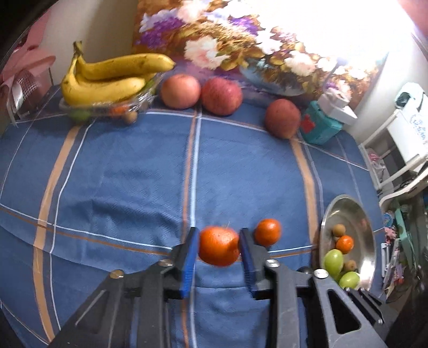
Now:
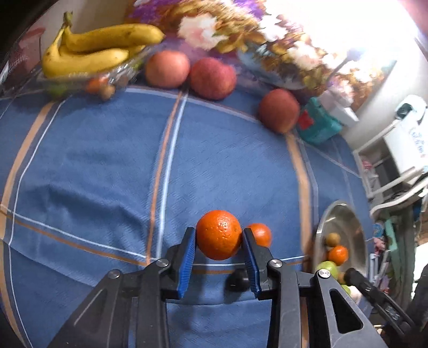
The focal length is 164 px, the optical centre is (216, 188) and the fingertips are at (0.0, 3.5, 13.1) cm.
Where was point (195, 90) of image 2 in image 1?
[207, 109]
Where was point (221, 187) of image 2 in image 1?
[238, 191]
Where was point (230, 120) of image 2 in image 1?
[241, 132]
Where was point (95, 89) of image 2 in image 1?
[119, 115]
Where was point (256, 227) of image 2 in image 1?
[267, 222]
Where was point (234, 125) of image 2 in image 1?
[244, 137]
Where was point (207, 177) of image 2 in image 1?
[227, 184]
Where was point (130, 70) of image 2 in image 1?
[149, 97]
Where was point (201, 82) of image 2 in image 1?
[212, 102]
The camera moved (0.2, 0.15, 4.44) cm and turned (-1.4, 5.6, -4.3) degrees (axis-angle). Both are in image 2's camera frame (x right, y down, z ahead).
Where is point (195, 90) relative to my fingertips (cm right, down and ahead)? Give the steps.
Same point in image 1: (207, 109)
Lens distortion: too large to triangulate
Depth by eye ≈ 23.5 cm
Right of the camera ≈ -3.5 cm
Down from the camera ≈ -16.0 cm
From the fingertips = (right, down, depth) - fingertips = (-3.5, -16.0, 23.5) - (0.0, 3.5, 13.1) = (-3.5, -19.5, 10.4) cm
Between the fingers? no
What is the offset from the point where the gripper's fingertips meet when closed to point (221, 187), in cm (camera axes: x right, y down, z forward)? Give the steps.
Same point in image 1: (238, 191)
Lens distortion: small
Corrected for the turn = (238, 191) rotated by (1.4, -5.6, 4.3) degrees = (222, 188)
Shift in x = 222 - 221 = 1 px, too small to triangulate
Depth by eye ≈ 19.1 cm
Right of the camera = (x - centre x) · depth / focal length = (221 - 216) · 19.1 / 164 = 0.6 cm
Down from the camera = (y - centre y) · depth / focal length = (187 - 188) · 19.1 / 164 = -0.1 cm
From the fingertips = (right, down, depth) - fingertips = (0.6, -0.1, 19.1) - (0.0, 3.5, 13.1) = (0.6, -3.6, 6.0) cm
Between the fingers? no
